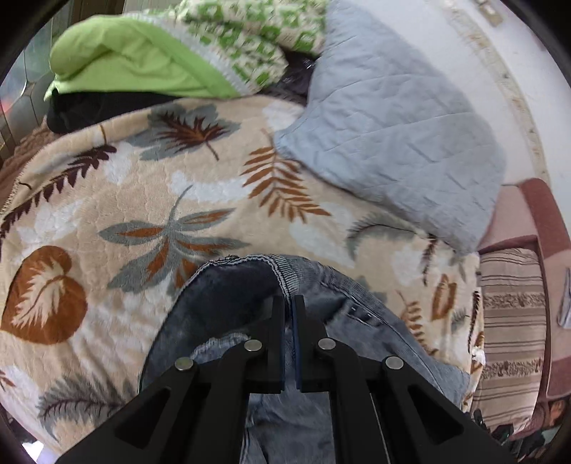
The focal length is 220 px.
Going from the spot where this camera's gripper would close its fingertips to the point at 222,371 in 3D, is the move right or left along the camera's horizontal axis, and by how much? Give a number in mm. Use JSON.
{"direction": "left", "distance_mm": 20}

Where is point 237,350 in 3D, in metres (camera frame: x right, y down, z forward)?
(-0.017, 0.039, 0.073)

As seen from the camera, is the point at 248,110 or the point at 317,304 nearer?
the point at 317,304

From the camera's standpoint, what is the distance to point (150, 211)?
0.219 m

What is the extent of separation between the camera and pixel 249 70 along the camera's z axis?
0.273 m

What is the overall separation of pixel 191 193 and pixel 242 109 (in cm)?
19.2

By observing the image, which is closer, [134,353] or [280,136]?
[134,353]

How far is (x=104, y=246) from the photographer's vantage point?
180 millimetres

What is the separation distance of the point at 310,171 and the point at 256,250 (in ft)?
0.584

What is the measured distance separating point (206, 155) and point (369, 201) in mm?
292

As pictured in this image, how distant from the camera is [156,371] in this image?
0.495ft

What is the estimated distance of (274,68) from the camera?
0.305m

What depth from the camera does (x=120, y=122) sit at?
0.655ft

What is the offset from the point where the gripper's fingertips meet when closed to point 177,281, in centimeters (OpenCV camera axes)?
(-11.1, 0.3, 7.5)

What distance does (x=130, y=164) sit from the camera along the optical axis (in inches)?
8.68

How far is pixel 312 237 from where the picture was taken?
310mm

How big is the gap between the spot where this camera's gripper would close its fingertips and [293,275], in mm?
23

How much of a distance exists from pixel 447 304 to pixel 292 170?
501mm

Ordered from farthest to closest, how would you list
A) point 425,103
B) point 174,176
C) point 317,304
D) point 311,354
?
point 425,103 > point 174,176 > point 317,304 > point 311,354

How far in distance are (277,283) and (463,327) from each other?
2.133ft

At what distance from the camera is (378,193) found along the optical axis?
352 millimetres

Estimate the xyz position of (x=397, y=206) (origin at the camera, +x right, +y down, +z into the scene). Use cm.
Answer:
(21.8, -7.5, 37.7)

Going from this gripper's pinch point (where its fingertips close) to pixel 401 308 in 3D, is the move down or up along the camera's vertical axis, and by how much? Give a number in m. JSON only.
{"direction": "down", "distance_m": 0.081}

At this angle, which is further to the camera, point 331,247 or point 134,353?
point 331,247

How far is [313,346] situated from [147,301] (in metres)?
0.185

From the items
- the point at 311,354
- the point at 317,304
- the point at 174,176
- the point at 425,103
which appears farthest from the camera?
the point at 425,103

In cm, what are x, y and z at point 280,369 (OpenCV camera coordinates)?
(-0.1, 4.4, 6.9)
